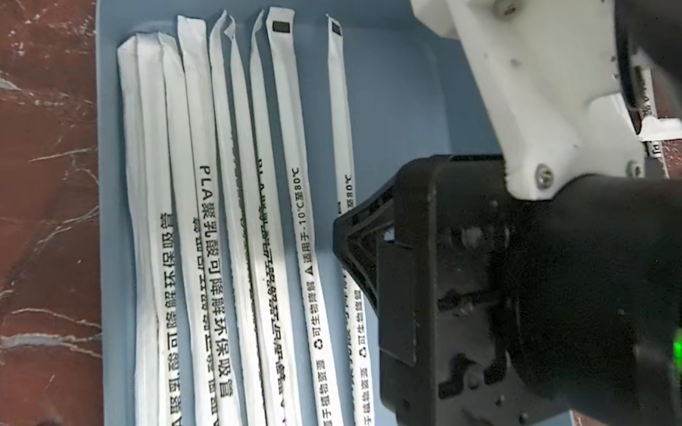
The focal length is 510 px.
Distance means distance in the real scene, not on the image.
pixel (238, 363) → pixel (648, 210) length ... 15.5 cm.
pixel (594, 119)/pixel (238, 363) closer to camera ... Pixel (594, 119).
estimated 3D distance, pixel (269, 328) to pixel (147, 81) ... 11.2 cm.
